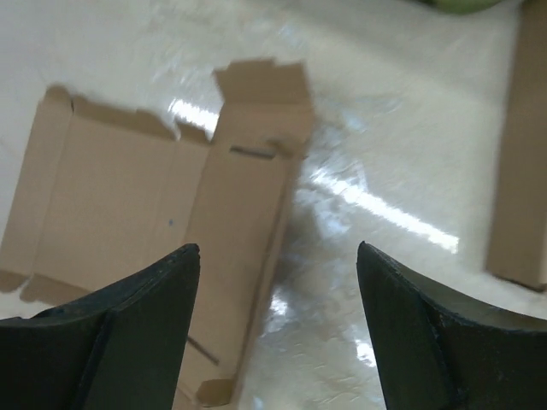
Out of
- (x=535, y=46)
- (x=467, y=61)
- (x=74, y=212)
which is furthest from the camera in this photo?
(x=74, y=212)

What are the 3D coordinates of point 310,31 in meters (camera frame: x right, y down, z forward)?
(0.021, -0.122, 0.227)

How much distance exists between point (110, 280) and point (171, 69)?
157mm

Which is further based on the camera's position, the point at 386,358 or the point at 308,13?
the point at 308,13

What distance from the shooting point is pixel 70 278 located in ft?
0.797

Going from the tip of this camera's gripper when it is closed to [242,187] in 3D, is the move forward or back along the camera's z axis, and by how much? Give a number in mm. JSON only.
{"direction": "forward", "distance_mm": 62}

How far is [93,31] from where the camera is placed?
0.241m

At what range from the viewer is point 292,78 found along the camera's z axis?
179mm

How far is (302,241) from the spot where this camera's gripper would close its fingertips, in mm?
80

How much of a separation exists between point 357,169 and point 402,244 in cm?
5.8

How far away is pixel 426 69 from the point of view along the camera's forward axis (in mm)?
221

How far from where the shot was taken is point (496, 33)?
0.711 feet

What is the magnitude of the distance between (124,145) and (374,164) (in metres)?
0.176

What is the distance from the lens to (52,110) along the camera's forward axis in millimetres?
244

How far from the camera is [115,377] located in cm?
7.5

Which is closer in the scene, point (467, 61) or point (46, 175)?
point (467, 61)

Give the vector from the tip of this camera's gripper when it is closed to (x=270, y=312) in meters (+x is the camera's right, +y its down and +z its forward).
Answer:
(-0.005, 0.052, 0.080)

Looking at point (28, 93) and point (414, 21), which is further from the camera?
point (28, 93)

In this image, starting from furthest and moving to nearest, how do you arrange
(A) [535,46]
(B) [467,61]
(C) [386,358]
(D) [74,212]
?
(D) [74,212], (B) [467,61], (A) [535,46], (C) [386,358]

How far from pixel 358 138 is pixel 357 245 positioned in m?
0.071

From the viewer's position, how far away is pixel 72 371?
60mm

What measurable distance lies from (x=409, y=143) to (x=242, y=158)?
4.36 inches

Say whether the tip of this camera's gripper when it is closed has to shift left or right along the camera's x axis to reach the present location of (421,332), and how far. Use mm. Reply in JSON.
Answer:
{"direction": "right", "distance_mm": 36}

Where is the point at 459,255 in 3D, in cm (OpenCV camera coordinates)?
(11.7, 3.0, 21.9)

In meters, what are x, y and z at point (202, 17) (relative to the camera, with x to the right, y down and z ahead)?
(-0.055, -0.135, 0.234)

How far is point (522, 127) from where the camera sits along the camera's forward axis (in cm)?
19.2

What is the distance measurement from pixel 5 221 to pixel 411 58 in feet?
1.026
